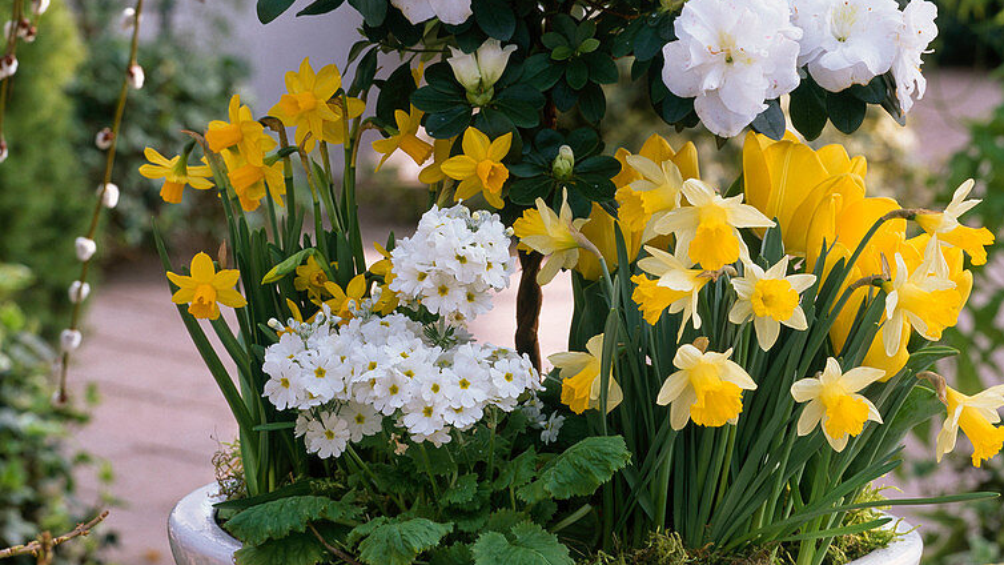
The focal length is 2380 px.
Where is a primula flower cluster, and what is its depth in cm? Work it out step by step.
Location: (401, 347)
Opposite edges: (296, 428), (507, 264)
Size in pixels = sqrt((507 - 296)**2 + (428 - 264)**2) = 267 px
Actual size ~ 14.3 cm
Depth = focal length * actual size / size in pixels = 2380 * 14.3 / 267 = 127.5 cm
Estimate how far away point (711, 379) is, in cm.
123.1
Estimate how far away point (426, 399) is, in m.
1.248
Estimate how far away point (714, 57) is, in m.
1.262
